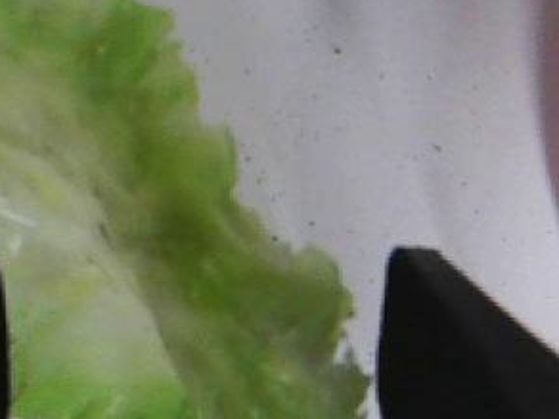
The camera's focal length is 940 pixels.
Operator: If you measured from the camera, how much farther would the surface at column 374, row 131 be than the surface at column 217, row 331? No need to be exact.
Robot: roughly 0.06 m
Operator: How much distance separates the camera from the surface at column 533, row 119? No need to be exact.
Robot: roughly 0.18 m
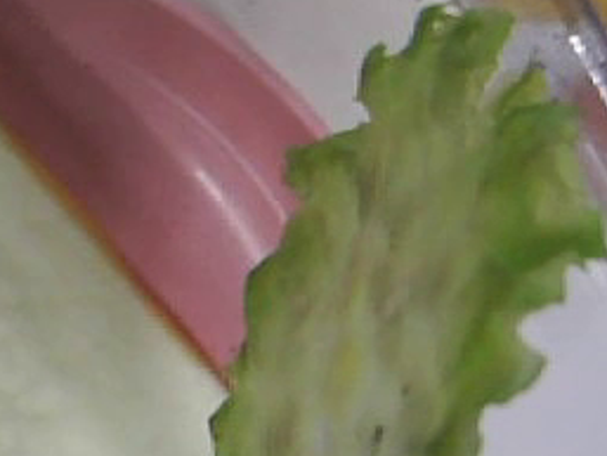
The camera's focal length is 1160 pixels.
Operator: If you measured from the camera, how much farther would the surface at column 227, row 12 be than the surface at column 3, row 223? No need to be exact.
Robot: roughly 0.04 m
Operator: How much distance separates the camera from the surface at column 98, row 412? No need to be exact.
Robot: roughly 0.22 m
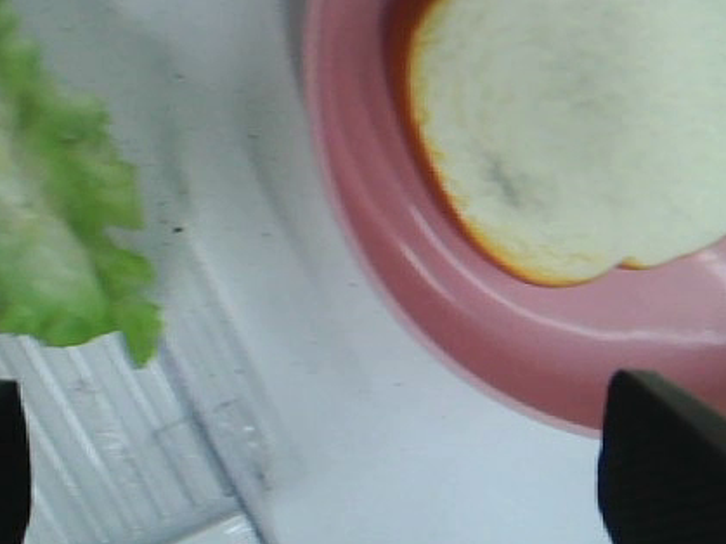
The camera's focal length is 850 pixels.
Operator: If you measured from the camera, how much farther would the bread slice seen at column 647, row 94 be than the surface at column 68, row 153? No need to be exact.
Robot: roughly 0.06 m
Operator: How much distance separates the camera from the surface at column 536, row 174? No need to be exact.
Robot: roughly 0.24 m
